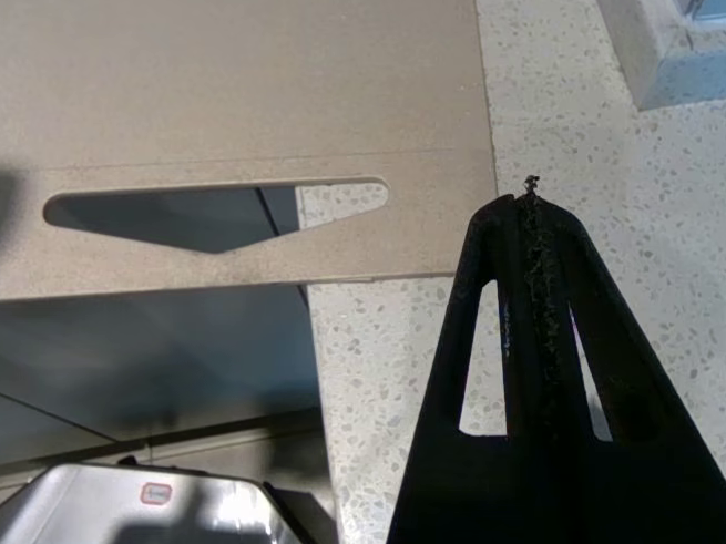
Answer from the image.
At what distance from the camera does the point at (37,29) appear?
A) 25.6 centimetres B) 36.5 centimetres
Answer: B) 36.5 centimetres
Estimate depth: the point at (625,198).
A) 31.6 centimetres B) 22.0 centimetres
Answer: A) 31.6 centimetres
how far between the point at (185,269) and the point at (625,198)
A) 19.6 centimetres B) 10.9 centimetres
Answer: A) 19.6 centimetres
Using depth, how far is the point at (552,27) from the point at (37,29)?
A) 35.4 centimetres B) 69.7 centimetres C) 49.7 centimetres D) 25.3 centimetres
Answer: D) 25.3 centimetres
